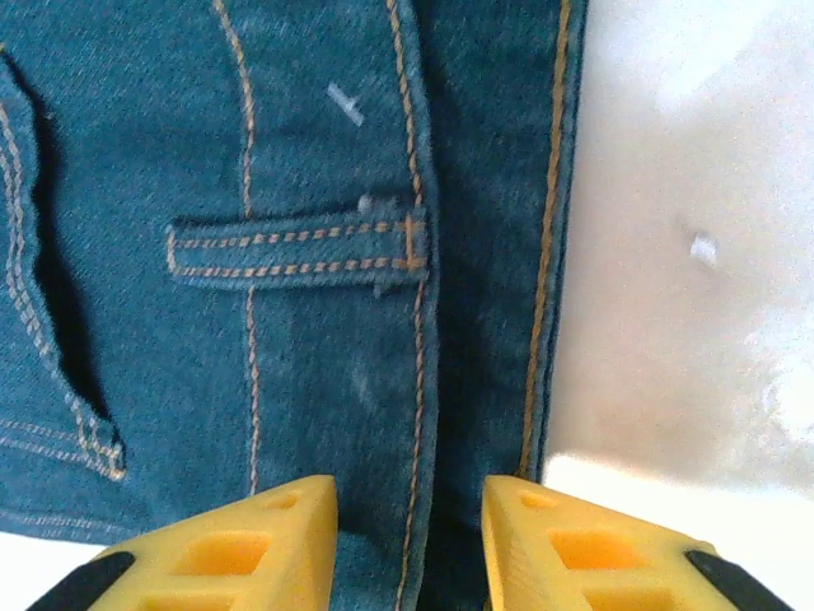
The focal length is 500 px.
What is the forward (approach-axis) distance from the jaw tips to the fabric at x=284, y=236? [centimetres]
approx. 2.2 cm
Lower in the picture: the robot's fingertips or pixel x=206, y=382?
the robot's fingertips
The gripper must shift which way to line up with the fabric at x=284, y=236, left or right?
left
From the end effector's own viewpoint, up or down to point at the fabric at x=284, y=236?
up
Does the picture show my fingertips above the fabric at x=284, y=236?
no
